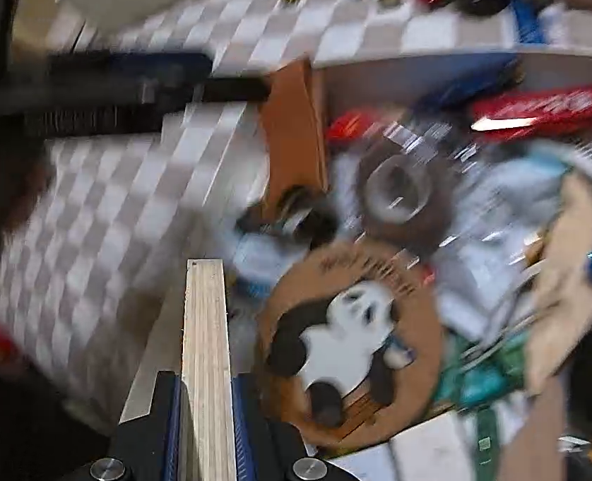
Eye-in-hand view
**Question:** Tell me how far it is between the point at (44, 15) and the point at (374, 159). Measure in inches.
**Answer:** 36.7in.

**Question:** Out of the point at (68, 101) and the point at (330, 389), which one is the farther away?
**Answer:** The point at (330, 389).

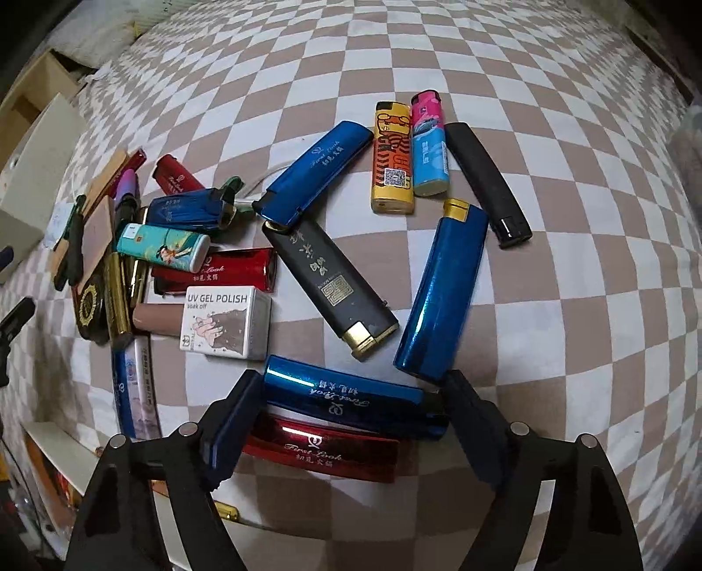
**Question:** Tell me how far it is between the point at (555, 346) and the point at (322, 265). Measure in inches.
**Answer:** 4.7in.

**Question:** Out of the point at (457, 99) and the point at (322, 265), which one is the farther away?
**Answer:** The point at (457, 99).

